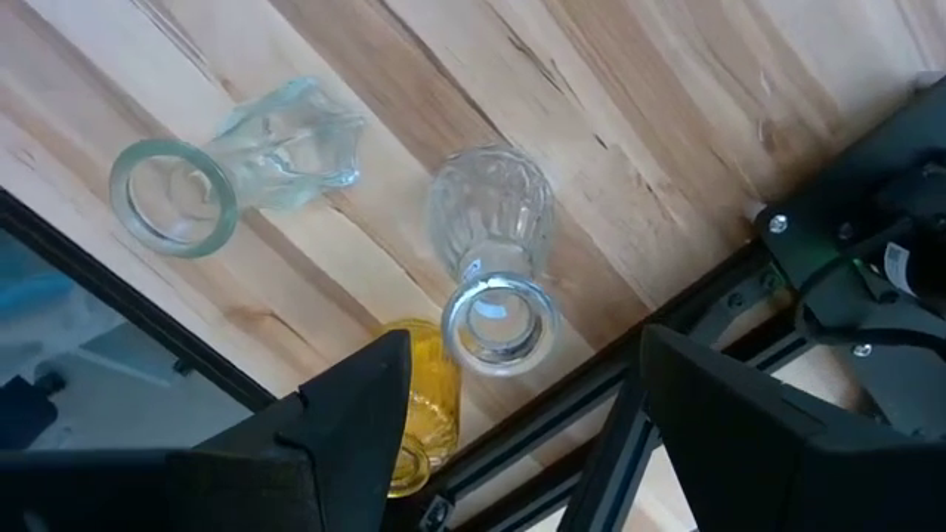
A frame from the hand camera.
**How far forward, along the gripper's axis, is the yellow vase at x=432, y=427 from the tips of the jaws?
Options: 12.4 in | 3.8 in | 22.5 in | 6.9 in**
3.8 in

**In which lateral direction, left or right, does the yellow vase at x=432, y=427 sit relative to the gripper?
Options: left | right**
left

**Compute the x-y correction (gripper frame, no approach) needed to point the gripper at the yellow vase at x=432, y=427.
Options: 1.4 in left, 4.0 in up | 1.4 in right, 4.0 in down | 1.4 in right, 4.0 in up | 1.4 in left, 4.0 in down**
1.4 in left, 4.0 in down

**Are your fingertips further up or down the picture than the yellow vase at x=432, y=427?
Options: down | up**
up

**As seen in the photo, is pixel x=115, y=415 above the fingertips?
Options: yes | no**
no

